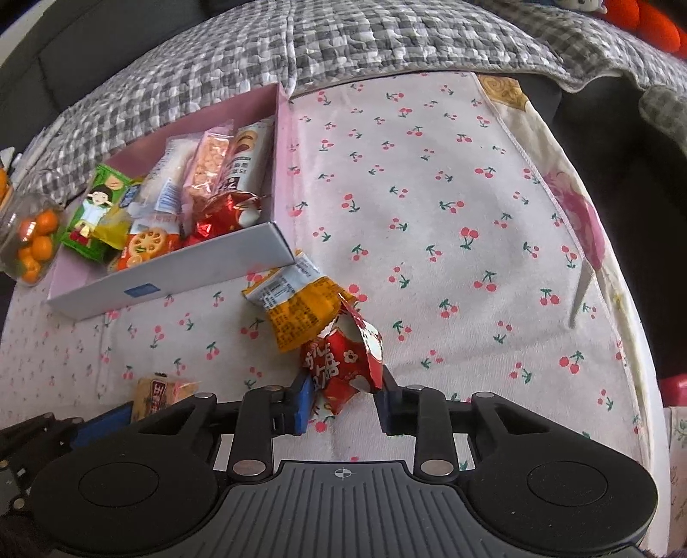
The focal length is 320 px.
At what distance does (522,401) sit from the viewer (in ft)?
0.50

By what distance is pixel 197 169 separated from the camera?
21.9cm

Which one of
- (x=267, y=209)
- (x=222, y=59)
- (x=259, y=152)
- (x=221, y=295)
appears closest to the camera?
(x=267, y=209)

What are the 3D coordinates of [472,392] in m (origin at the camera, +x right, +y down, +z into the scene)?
(0.070, 0.052, 0.162)

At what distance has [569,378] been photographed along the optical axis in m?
0.15

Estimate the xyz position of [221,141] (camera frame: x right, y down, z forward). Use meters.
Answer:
(-0.105, -0.134, 0.238)

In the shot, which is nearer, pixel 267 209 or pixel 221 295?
pixel 267 209

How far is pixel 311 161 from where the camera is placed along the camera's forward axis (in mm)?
263

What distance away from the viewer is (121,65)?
0.53 metres

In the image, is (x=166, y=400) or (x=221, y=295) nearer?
(x=166, y=400)

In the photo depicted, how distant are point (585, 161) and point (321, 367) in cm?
49.2

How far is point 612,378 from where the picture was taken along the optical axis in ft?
0.46

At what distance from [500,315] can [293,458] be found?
146 millimetres

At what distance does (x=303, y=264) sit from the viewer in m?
0.21

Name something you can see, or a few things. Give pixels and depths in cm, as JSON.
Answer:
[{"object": "orange-and-white packet", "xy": [296, 307], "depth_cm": 18.2}, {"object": "crumpled red foil snack", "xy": [344, 365], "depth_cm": 13.5}]

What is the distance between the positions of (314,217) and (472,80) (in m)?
0.24

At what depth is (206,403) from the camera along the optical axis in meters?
0.08

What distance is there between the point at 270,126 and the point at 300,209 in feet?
0.34
